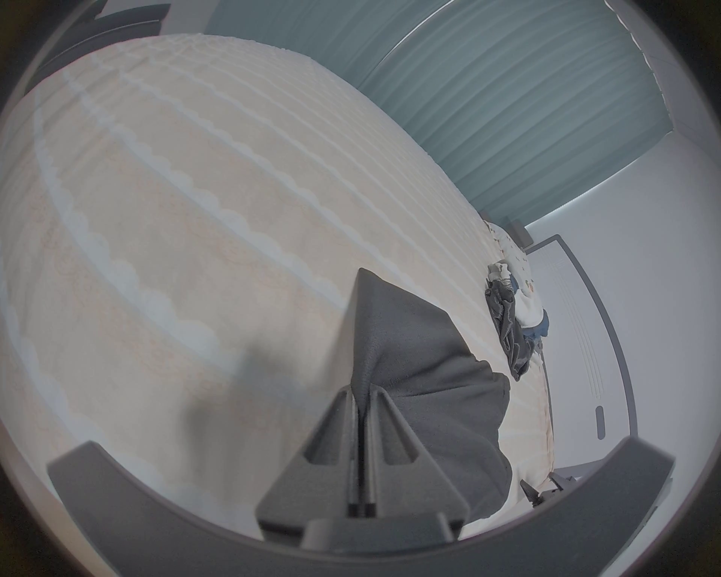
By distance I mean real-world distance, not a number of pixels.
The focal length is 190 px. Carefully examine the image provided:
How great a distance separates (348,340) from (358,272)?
66mm

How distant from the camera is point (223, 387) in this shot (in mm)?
81

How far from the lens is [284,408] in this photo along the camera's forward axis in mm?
95

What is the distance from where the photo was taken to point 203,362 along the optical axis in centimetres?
8.0

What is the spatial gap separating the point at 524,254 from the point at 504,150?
2.561 feet

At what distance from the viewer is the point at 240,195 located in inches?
5.13

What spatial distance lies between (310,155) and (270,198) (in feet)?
0.359

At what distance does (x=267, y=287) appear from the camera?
0.119 meters

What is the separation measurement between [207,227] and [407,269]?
0.206 metres

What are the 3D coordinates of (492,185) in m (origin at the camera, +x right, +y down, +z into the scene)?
(1.058, -0.820, 1.247)

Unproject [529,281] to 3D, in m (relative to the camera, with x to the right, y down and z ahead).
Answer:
(0.858, -0.032, 0.792)

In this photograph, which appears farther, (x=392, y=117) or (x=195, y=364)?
(x=392, y=117)

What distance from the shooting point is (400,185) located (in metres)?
0.359

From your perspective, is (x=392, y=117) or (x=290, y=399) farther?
(x=392, y=117)

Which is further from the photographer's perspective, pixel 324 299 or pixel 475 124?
pixel 475 124

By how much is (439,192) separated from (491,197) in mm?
1200

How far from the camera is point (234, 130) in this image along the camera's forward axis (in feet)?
0.483

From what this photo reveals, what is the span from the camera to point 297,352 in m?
0.115

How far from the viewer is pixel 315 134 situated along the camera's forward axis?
24.1cm

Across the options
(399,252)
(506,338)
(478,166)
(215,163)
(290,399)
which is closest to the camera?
(290,399)

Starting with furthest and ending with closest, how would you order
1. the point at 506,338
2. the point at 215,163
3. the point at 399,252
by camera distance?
the point at 506,338 > the point at 399,252 > the point at 215,163

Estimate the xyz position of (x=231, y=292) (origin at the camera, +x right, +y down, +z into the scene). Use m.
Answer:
(-0.076, 0.002, 0.103)

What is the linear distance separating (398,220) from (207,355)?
27.4cm
